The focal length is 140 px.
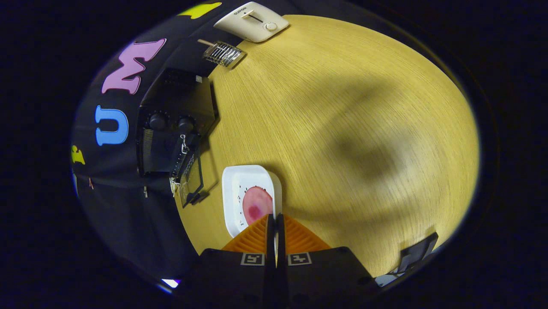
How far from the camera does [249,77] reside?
24.4 cm

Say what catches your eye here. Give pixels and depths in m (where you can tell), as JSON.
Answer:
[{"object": "small wire rack", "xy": [223, 53]}, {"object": "white pop-up toaster", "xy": [252, 21]}, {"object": "white plate", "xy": [233, 201], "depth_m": 0.242}, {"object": "black toaster oven", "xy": [171, 124], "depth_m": 0.226}]

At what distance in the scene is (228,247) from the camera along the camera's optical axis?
7.8 centimetres

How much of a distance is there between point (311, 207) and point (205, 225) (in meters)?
0.413

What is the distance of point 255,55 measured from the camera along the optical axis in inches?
9.45

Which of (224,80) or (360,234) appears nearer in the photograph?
(360,234)

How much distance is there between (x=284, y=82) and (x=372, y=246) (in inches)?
11.89

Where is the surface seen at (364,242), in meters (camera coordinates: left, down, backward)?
(-0.111, 0.120, -0.123)

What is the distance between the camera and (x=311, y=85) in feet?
0.549

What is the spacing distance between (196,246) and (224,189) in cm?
71.5

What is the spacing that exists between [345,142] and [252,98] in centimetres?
18.8

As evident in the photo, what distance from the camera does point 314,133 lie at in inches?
6.70

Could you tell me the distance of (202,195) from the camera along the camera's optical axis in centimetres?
34.3

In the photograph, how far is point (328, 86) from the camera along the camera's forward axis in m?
0.154

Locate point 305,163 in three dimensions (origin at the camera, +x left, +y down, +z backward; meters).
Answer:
(-0.036, 0.005, -0.178)

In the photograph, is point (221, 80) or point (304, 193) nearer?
point (304, 193)

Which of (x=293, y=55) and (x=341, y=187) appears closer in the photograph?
(x=341, y=187)

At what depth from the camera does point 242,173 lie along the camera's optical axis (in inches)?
8.87
